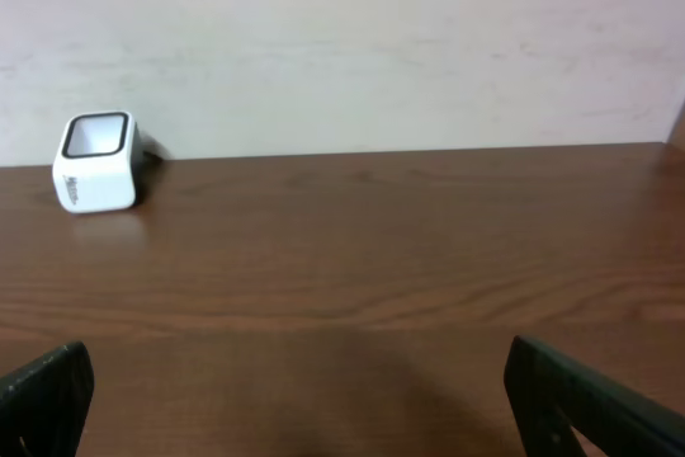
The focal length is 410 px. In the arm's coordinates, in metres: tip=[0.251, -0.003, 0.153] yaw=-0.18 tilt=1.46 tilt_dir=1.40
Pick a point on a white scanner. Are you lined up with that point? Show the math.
White scanner: at (98, 161)
Going straight down, the gripper lands: below the picture
Error right in the picture ≈ -0.231 m
Error up in the picture ≈ 0.374 m
Picture right, in the arm's axes = (cos(yaw), sin(yaw)) = (cos(-0.18), sin(-0.18)) = (0.984, -0.179)
Picture up, in the arm's axes = (-sin(yaw), cos(yaw)) = (0.179, 0.984)
Move = error right × picture right + error up × picture up = -0.231 × (0.984, -0.179) + 0.374 × (0.179, 0.984) = (-0.160, 0.409) m
Goal = tip + move = (0.251, -0.003) + (-0.160, 0.409) = (0.091, 0.406) m
Distance to move = √((-0.160)² + 0.409²) = 0.439 m
Lined up (within 0.02 m)? 0.439 ≥ 0.02, so no
